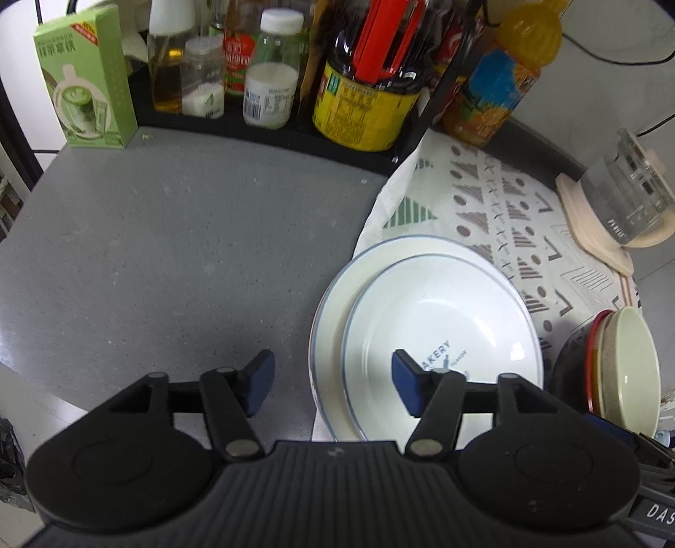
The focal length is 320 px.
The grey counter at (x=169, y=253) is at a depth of 9.4 inches.
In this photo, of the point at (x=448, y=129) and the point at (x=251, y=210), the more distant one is the point at (x=448, y=129).
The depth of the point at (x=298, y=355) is 9.2 inches.
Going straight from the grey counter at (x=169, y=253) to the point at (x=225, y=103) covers 7.8 inches.
